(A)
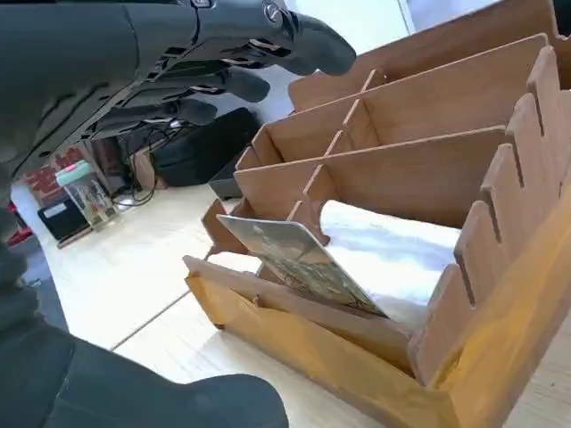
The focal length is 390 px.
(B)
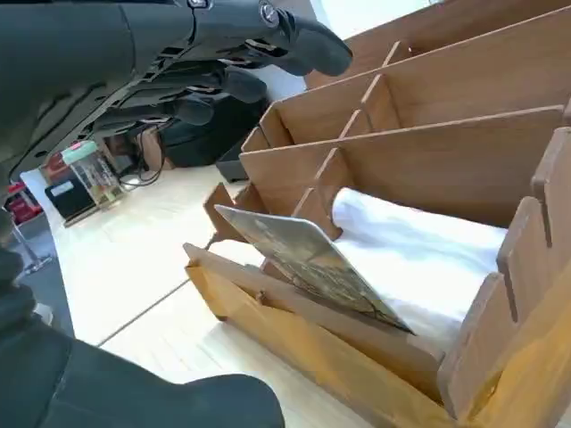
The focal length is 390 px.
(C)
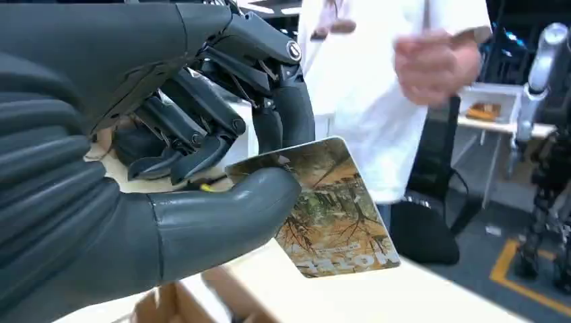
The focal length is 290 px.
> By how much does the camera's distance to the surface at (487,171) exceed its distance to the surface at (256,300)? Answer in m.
2.203
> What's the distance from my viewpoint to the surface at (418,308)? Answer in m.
0.435
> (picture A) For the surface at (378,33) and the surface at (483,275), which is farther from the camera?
surface at (378,33)
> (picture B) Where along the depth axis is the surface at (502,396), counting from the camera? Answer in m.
0.112
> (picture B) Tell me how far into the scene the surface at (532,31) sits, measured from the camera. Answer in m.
0.158
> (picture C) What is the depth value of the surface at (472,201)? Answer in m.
1.057
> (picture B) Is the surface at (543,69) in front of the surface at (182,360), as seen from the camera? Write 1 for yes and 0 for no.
1
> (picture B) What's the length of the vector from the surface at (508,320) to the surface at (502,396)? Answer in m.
0.023
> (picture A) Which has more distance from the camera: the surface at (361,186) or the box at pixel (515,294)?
surface at (361,186)
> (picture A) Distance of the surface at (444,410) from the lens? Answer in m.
0.132
